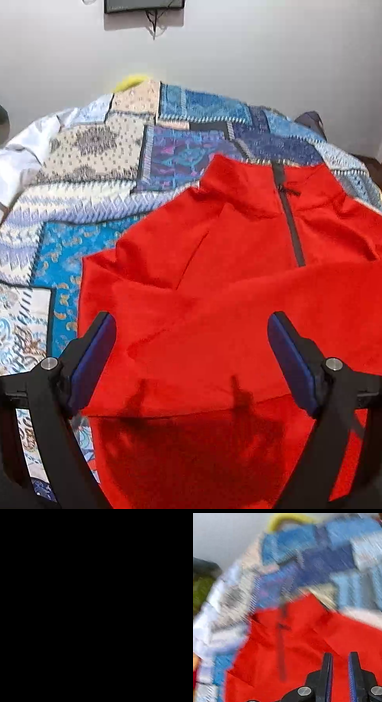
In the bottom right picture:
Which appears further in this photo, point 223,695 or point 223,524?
point 223,524

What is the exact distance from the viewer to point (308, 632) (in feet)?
1.147

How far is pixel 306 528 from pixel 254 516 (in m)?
0.929

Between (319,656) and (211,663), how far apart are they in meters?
0.482

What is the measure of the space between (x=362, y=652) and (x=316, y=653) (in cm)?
8.7

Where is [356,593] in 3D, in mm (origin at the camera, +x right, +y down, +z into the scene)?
(153, -32, 366)

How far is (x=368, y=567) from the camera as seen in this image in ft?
1.256

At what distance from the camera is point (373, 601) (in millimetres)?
332

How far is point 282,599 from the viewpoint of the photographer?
18.96 inches

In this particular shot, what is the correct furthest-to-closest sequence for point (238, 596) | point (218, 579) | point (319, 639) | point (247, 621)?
1. point (218, 579)
2. point (238, 596)
3. point (247, 621)
4. point (319, 639)

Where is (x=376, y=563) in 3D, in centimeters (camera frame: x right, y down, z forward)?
(21.0, -10.9, 37.1)

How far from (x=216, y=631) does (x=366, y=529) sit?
0.704 m

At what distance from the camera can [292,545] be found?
670 millimetres

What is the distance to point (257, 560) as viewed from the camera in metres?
0.744

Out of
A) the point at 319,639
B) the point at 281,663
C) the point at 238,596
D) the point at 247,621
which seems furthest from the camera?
the point at 238,596

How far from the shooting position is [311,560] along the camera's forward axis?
1.774ft

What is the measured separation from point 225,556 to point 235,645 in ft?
4.549

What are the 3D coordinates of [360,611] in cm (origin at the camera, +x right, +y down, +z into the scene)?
(13.8, 0.8, 30.8)

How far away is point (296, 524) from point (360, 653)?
1372mm

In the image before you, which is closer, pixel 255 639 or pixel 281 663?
pixel 281 663

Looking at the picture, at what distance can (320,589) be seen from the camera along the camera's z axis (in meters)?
0.420

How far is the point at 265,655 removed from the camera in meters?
0.420

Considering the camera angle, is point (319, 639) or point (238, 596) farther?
point (238, 596)
